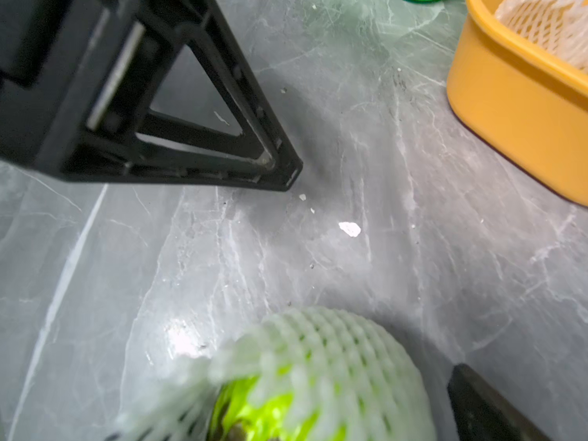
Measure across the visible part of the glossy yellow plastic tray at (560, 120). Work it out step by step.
Physical size ≈ 5.8 cm
Opposite edges: (530, 173), (587, 75)
Apparent size = √((587 - 530)² + (173 - 75)²) = 113 px
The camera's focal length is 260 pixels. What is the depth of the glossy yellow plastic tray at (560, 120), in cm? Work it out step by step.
Distance from the camera = focal length × physical size / apparent size = 260 × 5.8 / 113 = 13.3 cm
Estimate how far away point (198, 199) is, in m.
0.169
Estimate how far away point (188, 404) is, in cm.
8.3
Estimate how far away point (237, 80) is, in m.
0.089
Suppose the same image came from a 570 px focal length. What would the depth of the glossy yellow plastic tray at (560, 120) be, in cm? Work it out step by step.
Distance from the camera = focal length × physical size / apparent size = 570 × 5.8 / 113 = 29.3 cm
